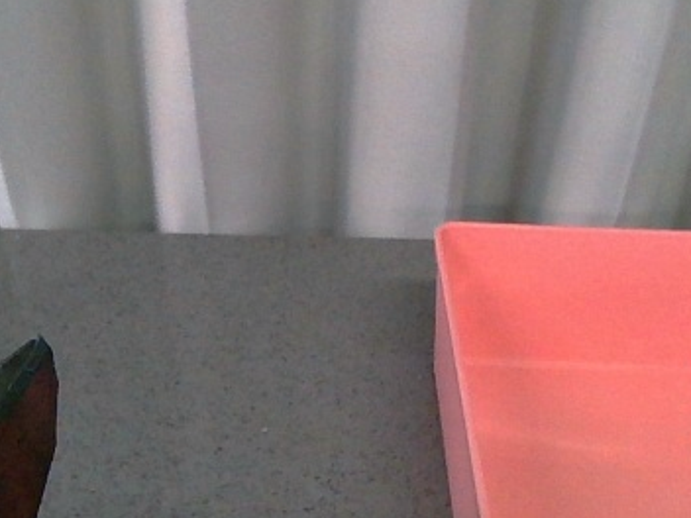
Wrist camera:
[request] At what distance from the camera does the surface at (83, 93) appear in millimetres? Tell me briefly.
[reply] That's 621 mm.
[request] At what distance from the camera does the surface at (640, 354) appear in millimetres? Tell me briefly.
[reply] That's 546 mm.
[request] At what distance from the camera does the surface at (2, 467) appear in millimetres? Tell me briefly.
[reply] That's 86 mm.
